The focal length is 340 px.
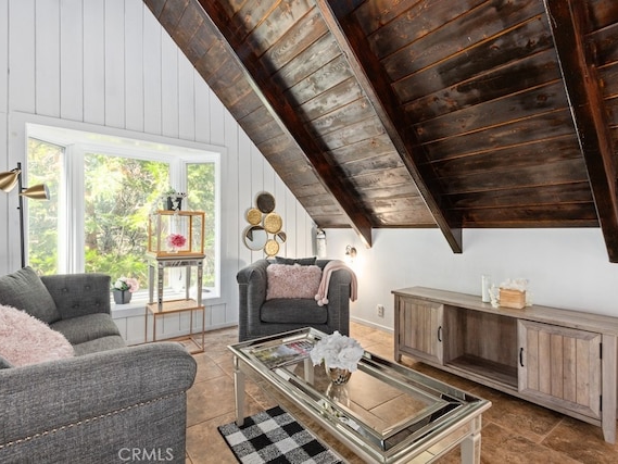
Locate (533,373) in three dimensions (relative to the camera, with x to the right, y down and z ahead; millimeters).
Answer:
(1393, 875, 2078)

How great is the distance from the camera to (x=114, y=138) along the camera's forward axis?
3.02 meters

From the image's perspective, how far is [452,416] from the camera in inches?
50.5

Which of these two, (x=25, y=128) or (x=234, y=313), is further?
(x=234, y=313)

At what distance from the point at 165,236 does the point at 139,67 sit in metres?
1.59

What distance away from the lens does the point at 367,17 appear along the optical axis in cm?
196

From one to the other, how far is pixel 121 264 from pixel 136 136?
1.26m

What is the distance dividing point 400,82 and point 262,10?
3.49ft

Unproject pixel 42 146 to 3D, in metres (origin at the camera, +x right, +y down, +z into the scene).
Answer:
(-2.35, -0.76, 2.96)

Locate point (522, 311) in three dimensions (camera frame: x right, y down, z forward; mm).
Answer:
(1409, 523, 2209)

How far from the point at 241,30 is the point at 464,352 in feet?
10.1

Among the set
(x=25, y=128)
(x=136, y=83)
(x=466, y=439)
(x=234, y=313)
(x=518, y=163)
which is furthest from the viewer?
(x=234, y=313)

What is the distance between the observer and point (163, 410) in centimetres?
103

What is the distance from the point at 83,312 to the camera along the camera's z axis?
241 centimetres

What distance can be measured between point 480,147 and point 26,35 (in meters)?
3.50

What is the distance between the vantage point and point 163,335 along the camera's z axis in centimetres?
334

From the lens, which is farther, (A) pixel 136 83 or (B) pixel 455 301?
(A) pixel 136 83

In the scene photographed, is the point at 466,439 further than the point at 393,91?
No

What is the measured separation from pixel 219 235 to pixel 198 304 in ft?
2.76

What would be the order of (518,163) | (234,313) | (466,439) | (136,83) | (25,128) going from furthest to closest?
(234,313)
(136,83)
(25,128)
(518,163)
(466,439)

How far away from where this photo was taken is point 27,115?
8.60 ft

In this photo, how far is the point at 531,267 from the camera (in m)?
2.51

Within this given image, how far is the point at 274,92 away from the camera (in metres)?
2.82
